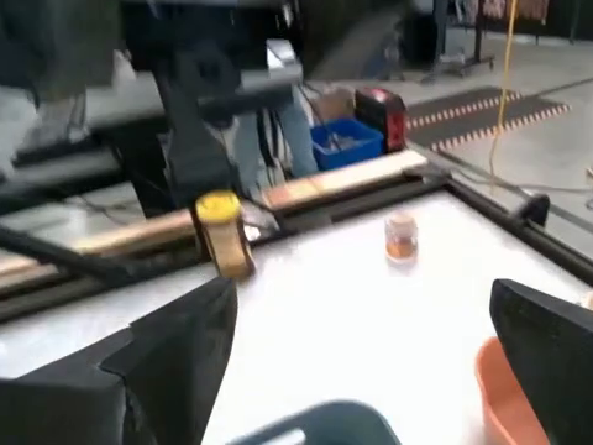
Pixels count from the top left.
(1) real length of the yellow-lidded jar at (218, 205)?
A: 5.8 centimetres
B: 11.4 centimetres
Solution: B
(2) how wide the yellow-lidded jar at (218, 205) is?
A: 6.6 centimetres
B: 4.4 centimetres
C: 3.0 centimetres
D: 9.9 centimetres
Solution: B
